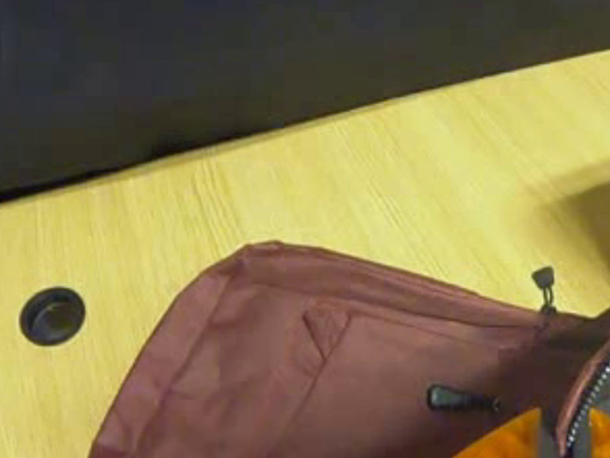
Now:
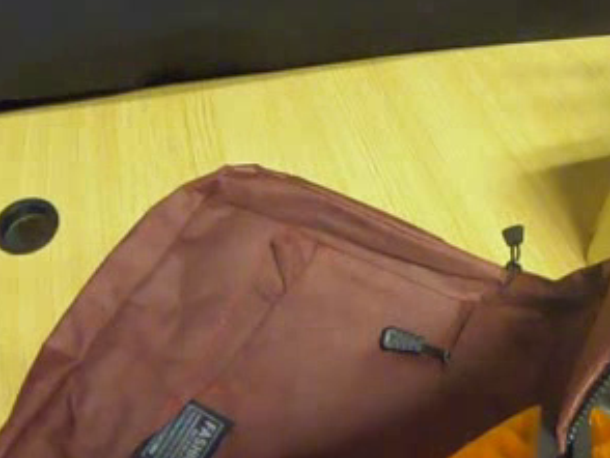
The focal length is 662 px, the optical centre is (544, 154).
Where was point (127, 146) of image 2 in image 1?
[142, 223]
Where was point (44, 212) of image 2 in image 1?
[68, 300]
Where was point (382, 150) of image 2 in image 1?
[400, 201]
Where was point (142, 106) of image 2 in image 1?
[149, 181]
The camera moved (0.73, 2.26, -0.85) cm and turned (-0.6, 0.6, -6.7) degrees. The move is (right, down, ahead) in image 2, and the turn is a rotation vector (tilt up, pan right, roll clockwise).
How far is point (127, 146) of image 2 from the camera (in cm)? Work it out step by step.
In image 1: (142, 223)
Lens distortion: too large to triangulate
Depth by eye ≈ 44.4 cm
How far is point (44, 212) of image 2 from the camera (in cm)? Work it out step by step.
In image 1: (68, 300)
Lens distortion: too large to triangulate
Depth by eye ≈ 37.3 cm
